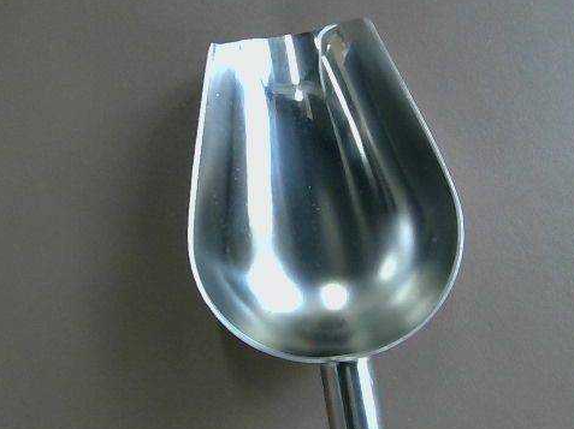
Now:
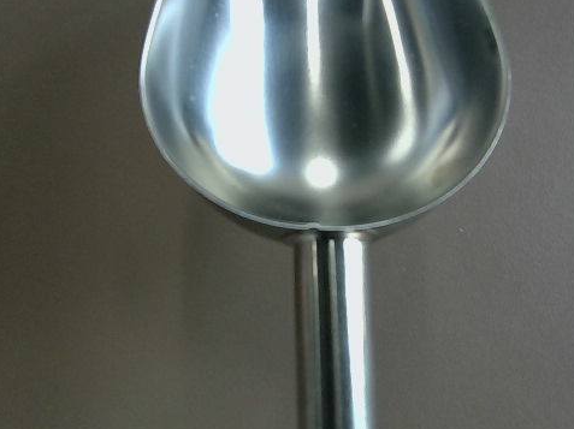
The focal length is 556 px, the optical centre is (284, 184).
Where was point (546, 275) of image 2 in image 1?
[484, 357]
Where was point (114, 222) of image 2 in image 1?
[98, 384]
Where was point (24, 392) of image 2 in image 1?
out of view
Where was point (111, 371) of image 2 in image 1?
out of view
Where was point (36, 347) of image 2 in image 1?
out of view
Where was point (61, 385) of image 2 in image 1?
out of view
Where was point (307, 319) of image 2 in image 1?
on the gripper
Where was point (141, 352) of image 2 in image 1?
out of view
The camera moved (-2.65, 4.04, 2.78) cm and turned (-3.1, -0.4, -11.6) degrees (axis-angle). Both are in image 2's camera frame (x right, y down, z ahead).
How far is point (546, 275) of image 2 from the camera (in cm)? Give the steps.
Same point in image 1: (484, 357)
Lens distortion: small
Without the rotation = (484, 357) rotated by (3.1, 0.4, 11.6) degrees = (450, 361)
Parallax in x = 450 - 546 = -96 px
Pixels from centre = 450 - 284 = 166 px
Depth = (focal length * move right - pixels from centre * move ahead) / parallax = (556 * (-2.65) - 166 * 2.78) / (-96) = (-1473.4 - 461.48) / (-96) = -1934.88 / (-96) = 20.2 cm
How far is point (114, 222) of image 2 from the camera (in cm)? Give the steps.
Same point in image 1: (98, 384)
Lens distortion: small
Without the rotation = (98, 384) rotated by (3.1, 0.4, 11.6) degrees = (72, 310)
Parallax in y = 310 - 222 = 88 px
Pixels from centre = 310 - 184 = 126 px
Depth = (focal length * move down - pixels from centre * move ahead) / parallax = (556 * 4.04 - 126 * 2.78) / 88 = (2246.24 - 350.28) / 88 = 1895.96 / 88 = 21.5 cm
